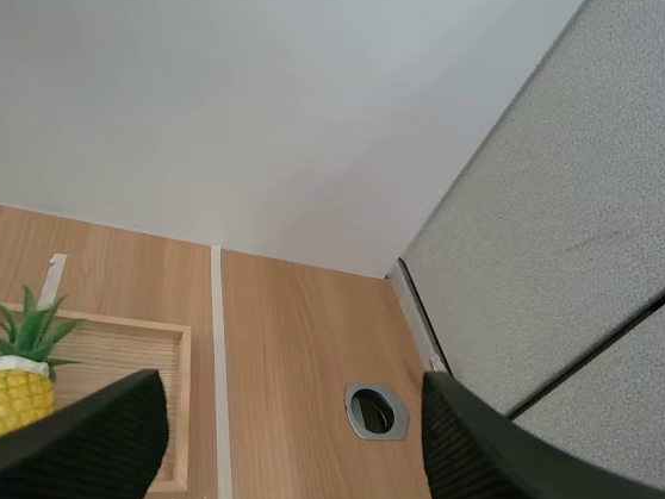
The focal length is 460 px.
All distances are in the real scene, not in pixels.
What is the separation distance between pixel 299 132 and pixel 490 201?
0.799ft

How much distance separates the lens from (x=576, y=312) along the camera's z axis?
1.436 feet

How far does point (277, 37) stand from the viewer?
0.44 metres

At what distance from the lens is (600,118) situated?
451 mm

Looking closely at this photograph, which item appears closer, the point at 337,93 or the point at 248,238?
the point at 337,93

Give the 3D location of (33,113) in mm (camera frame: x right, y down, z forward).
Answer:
(-281, -128, 443)

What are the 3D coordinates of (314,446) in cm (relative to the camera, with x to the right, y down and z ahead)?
(-1.8, 19.4, 44.8)

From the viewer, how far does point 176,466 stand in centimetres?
35.9

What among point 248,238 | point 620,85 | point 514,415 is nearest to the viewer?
point 620,85

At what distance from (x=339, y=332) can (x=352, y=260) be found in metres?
0.13

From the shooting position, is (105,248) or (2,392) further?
(105,248)

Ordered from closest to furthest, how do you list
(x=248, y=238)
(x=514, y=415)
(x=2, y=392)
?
1. (x=2, y=392)
2. (x=514, y=415)
3. (x=248, y=238)

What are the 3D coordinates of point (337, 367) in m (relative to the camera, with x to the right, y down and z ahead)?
(0.006, 0.138, 0.537)

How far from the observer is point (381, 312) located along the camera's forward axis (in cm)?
64.9

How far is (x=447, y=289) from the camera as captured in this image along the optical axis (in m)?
0.60

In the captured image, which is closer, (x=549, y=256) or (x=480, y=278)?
(x=549, y=256)

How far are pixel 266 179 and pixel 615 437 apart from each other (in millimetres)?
437

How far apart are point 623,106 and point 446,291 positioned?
11.27 inches

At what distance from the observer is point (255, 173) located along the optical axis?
0.54 m

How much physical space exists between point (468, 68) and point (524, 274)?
23.5cm

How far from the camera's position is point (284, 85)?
474mm

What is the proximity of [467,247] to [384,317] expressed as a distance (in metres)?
0.15

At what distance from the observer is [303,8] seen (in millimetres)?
426
